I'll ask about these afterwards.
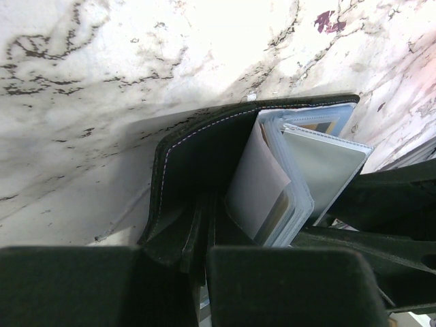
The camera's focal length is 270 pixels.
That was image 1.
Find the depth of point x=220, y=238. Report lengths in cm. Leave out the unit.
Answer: 8.4
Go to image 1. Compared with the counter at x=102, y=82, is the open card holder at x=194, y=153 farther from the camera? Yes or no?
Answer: yes
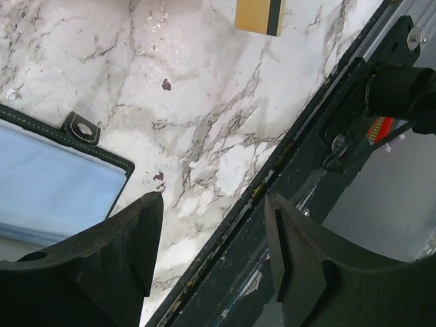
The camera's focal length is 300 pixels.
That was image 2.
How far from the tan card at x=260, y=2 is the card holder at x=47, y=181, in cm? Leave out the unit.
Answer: 23.0
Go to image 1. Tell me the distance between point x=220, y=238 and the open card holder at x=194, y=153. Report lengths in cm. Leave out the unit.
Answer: 4.4
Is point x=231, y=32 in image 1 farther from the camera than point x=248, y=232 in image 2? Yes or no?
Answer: no
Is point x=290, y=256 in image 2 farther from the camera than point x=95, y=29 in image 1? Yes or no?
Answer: yes
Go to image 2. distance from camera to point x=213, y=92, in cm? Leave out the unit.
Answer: 27.3
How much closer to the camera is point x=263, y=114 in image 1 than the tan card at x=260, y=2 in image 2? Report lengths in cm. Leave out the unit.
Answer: 14.2
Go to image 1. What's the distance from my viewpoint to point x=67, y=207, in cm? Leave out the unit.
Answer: 10.2
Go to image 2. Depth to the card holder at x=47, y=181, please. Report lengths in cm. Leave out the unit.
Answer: 21.5
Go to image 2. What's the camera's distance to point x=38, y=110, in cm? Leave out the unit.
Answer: 20.7
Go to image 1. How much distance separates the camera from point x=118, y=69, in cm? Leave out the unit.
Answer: 8.0
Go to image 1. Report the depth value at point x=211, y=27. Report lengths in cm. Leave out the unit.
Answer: 8.9
